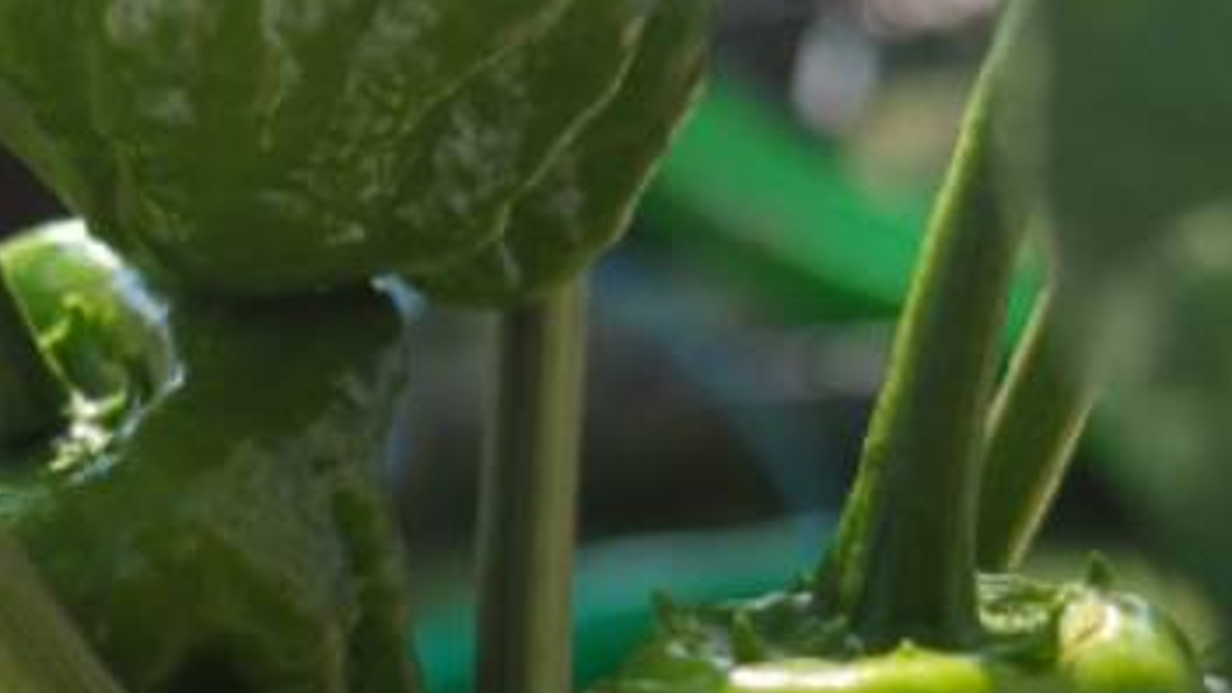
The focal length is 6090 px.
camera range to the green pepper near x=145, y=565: 322 mm
